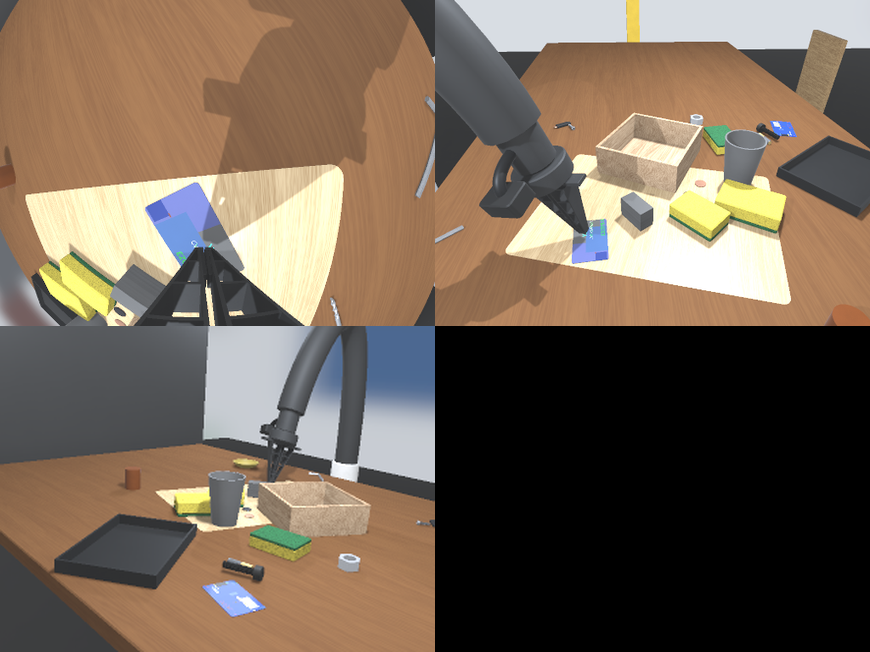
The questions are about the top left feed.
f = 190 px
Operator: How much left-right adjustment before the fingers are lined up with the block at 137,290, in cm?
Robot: left: 6.2 centimetres
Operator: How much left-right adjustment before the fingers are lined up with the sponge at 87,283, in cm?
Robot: left: 13.7 centimetres
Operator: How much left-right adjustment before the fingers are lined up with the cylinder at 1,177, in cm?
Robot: left: 33.0 centimetres
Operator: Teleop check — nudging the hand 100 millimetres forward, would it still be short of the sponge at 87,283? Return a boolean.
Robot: false
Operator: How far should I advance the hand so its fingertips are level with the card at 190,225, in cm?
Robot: roughly 1.3 centimetres
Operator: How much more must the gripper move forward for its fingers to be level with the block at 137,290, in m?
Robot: roughly 0.014 metres
